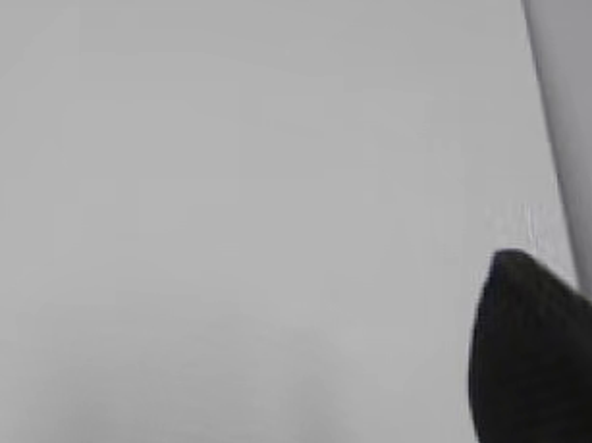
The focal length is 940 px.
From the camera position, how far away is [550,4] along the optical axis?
438 mm

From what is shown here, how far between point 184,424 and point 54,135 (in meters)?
0.108

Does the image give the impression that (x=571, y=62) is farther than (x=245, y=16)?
Yes

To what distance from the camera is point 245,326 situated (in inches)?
13.38

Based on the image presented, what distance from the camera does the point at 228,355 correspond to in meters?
0.335

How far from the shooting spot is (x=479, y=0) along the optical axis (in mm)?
425

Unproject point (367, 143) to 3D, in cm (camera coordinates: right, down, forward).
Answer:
(2.9, -3.1, 38.0)

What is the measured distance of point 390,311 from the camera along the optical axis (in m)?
0.366

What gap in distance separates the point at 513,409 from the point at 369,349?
248mm

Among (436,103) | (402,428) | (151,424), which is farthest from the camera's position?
(436,103)

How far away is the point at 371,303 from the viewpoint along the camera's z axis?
363 mm

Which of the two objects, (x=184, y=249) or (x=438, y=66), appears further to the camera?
(x=438, y=66)

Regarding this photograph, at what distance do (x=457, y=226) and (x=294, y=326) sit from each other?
8.6cm

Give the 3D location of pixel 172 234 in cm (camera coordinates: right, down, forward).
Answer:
(-4.4, 0.4, 33.6)

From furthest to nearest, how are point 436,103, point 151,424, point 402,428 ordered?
point 436,103 > point 402,428 > point 151,424

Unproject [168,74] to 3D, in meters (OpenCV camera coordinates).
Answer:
(-0.048, -0.055, 0.349)

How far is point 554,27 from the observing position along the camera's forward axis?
43.7 centimetres

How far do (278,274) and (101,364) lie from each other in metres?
0.073

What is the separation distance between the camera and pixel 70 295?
12.41 inches

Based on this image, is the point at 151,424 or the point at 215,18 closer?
the point at 151,424

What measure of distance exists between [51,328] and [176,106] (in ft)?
0.306

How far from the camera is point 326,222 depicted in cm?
36.4

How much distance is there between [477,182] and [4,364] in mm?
204
